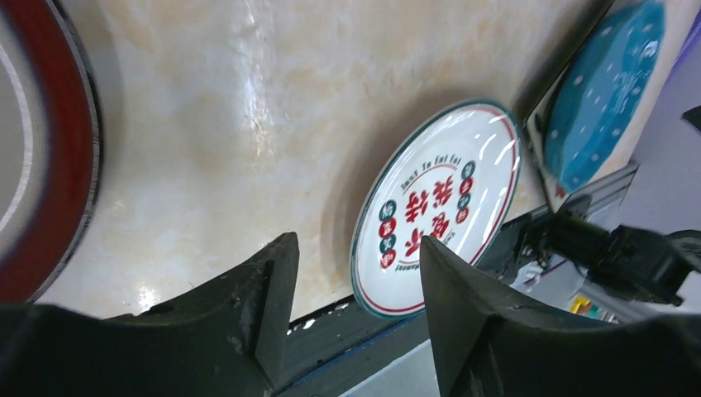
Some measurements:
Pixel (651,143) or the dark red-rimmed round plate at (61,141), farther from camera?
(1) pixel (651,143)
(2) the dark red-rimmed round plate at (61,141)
1
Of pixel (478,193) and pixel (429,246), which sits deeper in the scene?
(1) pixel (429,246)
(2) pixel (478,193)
2
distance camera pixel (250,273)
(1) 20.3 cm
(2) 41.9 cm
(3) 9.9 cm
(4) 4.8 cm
3
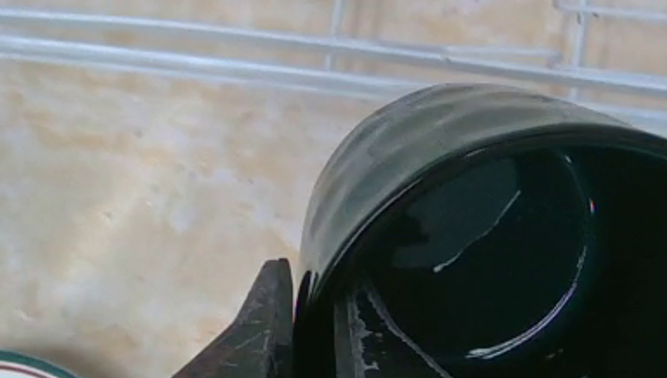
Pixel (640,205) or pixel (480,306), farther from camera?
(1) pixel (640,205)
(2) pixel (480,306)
2
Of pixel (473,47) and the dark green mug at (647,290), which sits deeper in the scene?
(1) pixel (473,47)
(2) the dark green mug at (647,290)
1
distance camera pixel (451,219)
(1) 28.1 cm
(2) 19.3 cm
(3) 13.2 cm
2
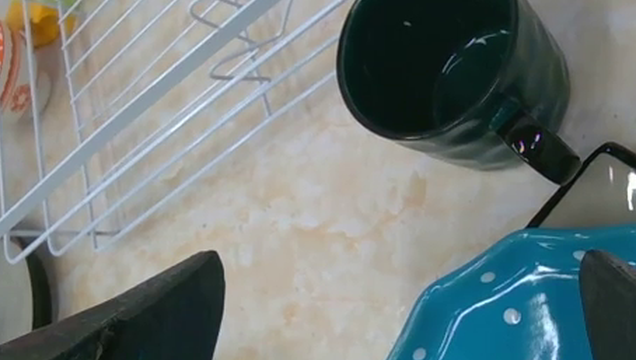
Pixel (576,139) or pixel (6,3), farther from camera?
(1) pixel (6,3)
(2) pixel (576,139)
1
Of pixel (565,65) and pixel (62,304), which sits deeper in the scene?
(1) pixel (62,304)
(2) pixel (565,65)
1
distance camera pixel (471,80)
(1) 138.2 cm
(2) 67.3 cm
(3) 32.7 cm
3
